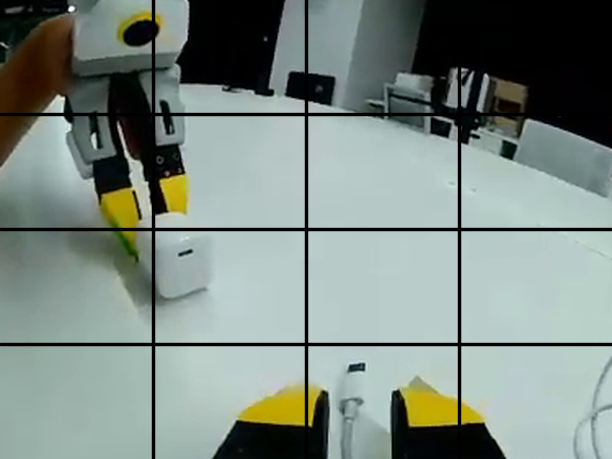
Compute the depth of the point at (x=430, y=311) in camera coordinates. Around 20.0 cm
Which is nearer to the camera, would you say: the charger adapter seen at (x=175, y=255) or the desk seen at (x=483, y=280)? The charger adapter
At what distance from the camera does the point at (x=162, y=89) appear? Around 21.0 cm
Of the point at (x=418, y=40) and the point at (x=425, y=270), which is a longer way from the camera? The point at (x=418, y=40)
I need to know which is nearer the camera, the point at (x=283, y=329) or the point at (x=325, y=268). The point at (x=283, y=329)
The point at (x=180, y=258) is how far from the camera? Around 16.8 cm
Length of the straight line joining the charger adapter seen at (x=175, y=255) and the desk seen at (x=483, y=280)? Around 21.8 cm
